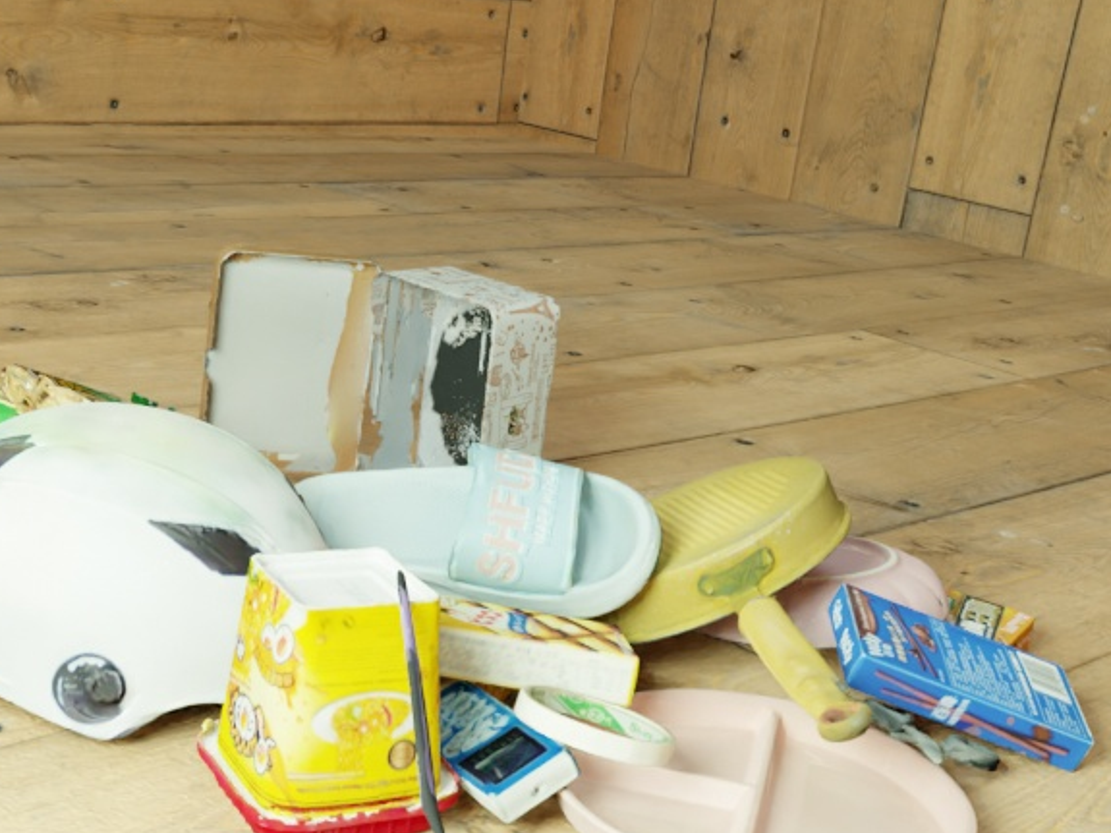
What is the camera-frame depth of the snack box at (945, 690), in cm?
107.0
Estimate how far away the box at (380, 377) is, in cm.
135.2
